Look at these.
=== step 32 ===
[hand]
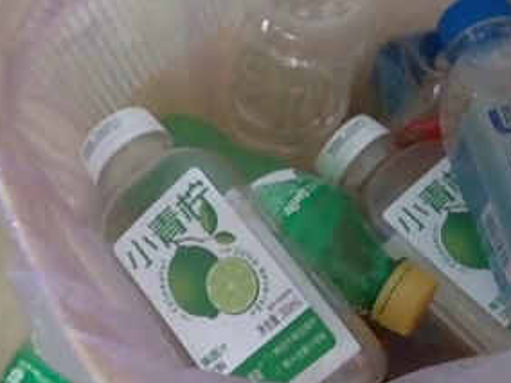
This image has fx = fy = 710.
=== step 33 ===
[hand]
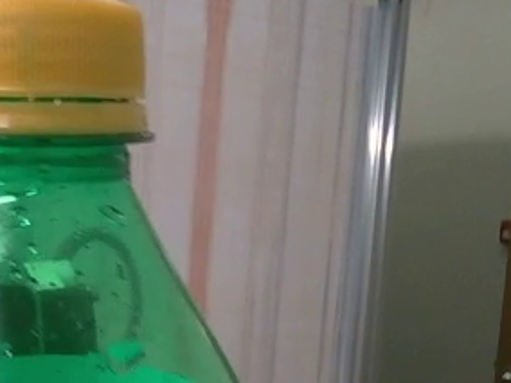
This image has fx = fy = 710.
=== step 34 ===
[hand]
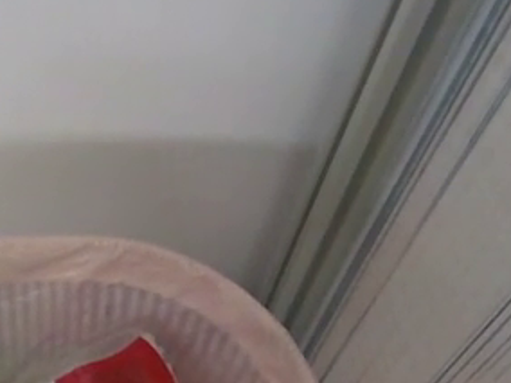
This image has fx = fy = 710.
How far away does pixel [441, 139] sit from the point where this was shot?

37.6 centimeters.

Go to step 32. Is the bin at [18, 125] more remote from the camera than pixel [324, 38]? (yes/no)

no

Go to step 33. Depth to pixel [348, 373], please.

Pixel [348, 373] sits about 97.4 centimeters away.

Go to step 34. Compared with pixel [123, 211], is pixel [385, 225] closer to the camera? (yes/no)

yes

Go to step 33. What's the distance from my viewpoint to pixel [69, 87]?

Somewhere near 8.6 centimeters.

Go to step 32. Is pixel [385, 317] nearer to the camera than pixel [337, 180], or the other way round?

Pixel [385, 317] is nearer the lens.

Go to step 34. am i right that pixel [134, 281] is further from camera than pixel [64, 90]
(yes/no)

no

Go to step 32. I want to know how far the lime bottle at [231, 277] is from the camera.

Depth: 28.5 centimeters.

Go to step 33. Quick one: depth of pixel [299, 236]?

The camera is 95.3 centimeters from pixel [299, 236].

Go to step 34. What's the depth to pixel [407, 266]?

About 40.3 centimeters.

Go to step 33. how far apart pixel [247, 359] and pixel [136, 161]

approx 29.6 centimeters

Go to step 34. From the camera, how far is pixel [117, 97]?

About 45.5 centimeters.

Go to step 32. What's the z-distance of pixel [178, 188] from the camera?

Depth: 29.2 centimeters.

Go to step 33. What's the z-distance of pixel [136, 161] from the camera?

It's roughly 84.2 centimeters from the lens.

